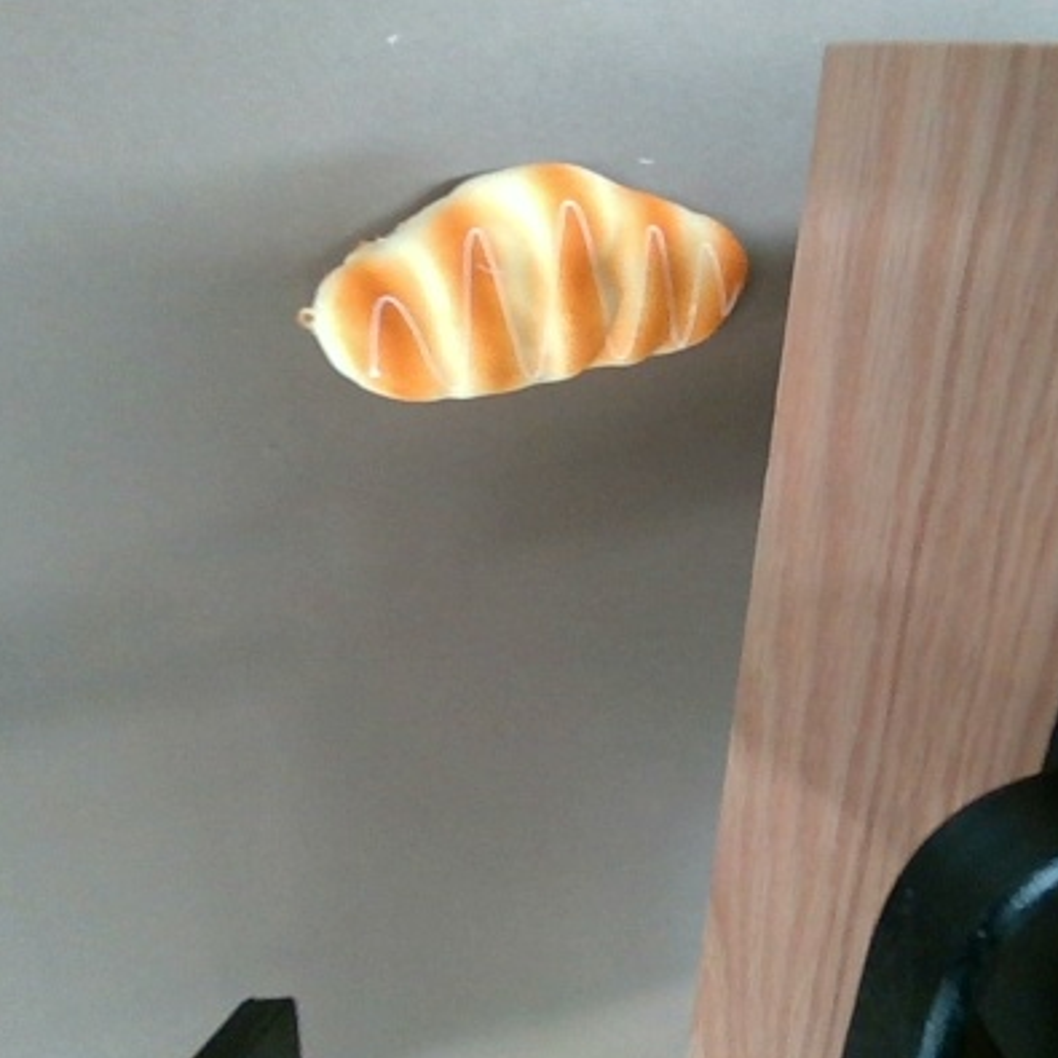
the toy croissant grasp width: 6.0 centimeters
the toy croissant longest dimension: 13.3 centimeters
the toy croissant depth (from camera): 29.1 centimeters
